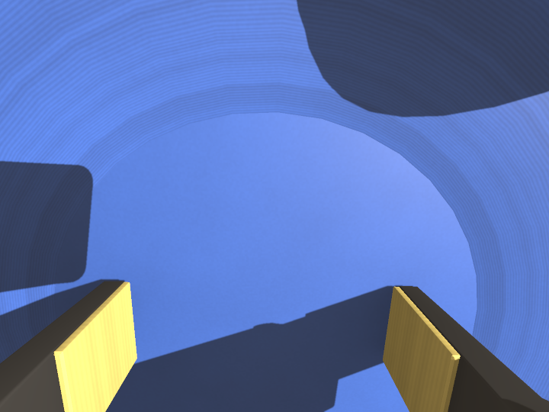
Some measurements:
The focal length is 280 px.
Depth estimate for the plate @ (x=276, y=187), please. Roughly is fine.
Estimated at 7 centimetres.
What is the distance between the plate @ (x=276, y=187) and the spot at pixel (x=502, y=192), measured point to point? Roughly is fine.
The distance is about 5 centimetres.
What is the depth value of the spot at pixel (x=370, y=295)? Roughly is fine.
Around 8 centimetres.
